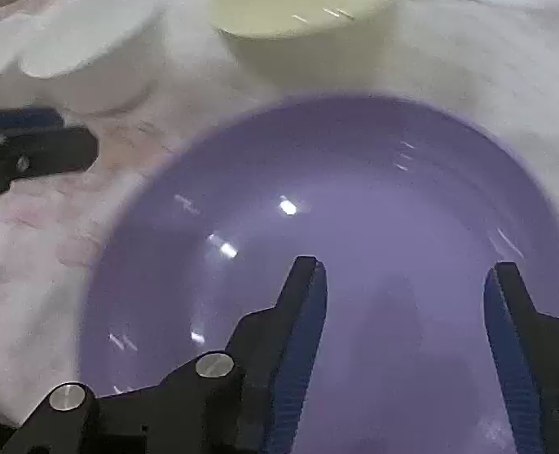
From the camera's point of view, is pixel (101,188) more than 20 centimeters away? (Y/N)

Y

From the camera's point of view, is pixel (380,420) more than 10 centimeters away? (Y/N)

Y

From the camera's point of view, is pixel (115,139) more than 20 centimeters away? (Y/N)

Y

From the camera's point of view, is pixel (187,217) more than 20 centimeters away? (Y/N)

Y

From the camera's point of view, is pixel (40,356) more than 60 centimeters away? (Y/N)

N

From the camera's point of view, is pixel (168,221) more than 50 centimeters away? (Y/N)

N

